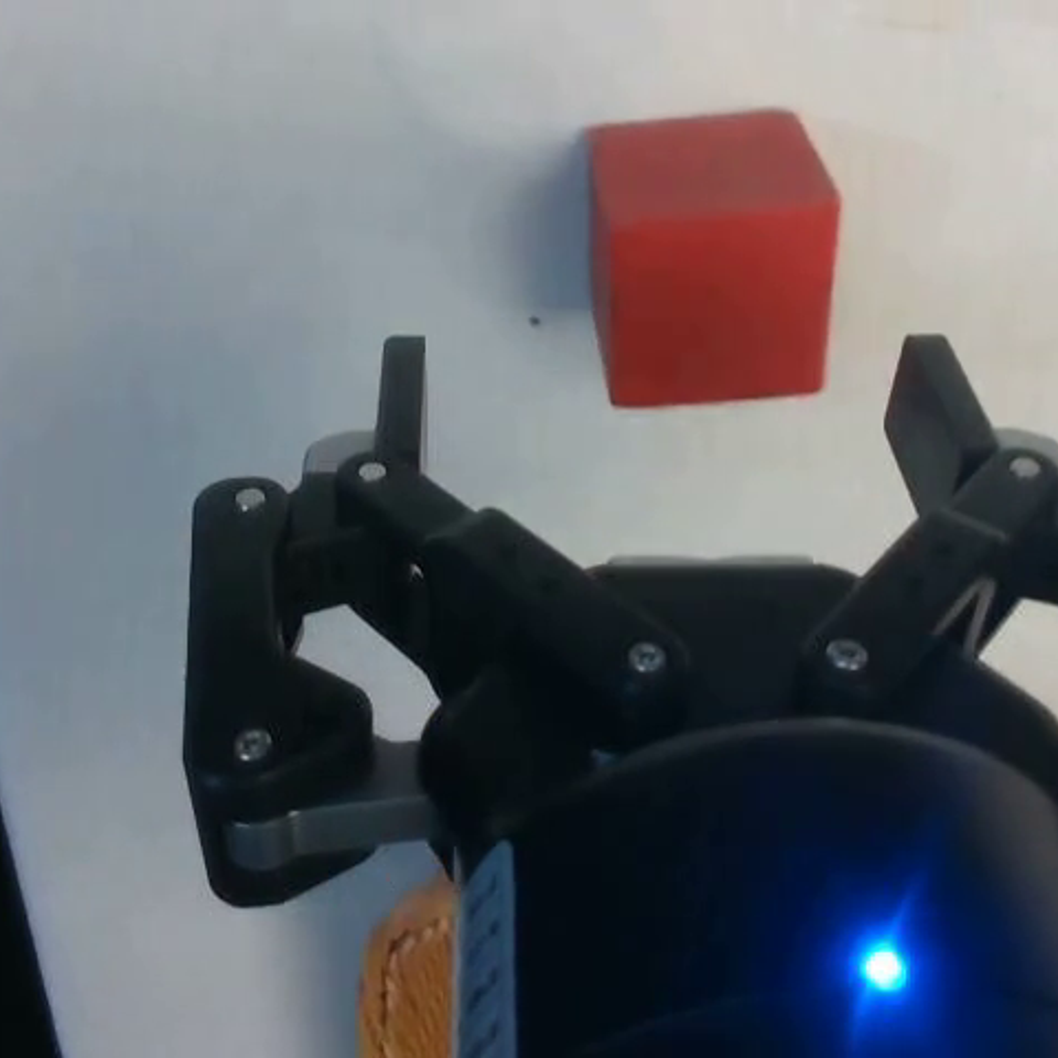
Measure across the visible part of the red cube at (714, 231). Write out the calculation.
True span ≈ 6.8 cm
Edge pixels: (708, 116), (725, 400)
Span in the image = √((725 − 708)² + (400 − 116)²) = 285 px
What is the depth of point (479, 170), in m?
0.33
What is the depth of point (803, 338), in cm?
29.3
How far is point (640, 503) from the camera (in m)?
0.38
